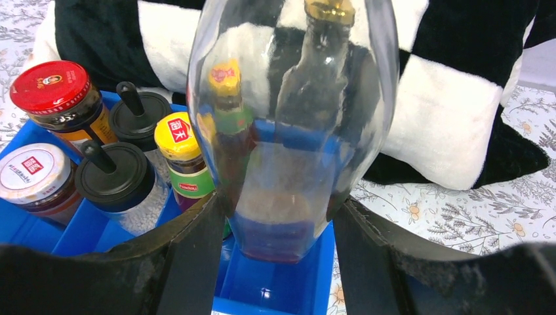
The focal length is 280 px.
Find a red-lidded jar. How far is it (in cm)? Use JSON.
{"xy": [52, 91], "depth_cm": 25.9}
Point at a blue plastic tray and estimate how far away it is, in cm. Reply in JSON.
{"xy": [261, 288], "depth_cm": 31.2}
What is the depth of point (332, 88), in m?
0.068
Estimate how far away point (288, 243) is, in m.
0.130
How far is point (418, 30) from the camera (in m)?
0.278
